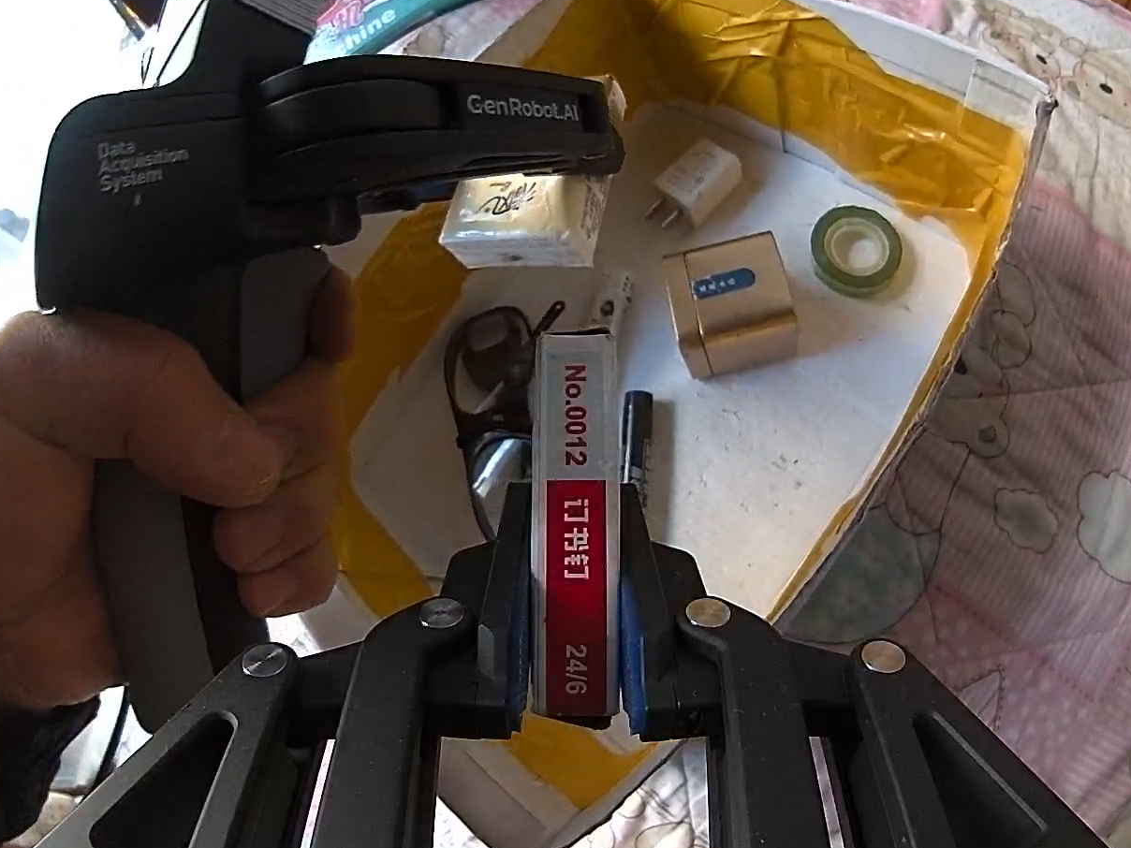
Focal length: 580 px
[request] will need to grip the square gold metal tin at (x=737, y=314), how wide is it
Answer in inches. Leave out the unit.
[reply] 2.1
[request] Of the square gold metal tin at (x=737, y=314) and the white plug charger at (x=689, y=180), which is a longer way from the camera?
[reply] white plug charger
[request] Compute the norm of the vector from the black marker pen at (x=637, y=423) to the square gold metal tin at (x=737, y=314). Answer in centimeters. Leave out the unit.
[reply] 7.3
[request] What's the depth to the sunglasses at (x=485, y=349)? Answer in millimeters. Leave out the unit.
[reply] 314
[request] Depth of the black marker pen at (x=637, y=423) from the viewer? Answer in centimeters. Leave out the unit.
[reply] 27.4
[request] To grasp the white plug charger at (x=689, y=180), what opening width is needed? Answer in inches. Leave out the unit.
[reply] 1.4
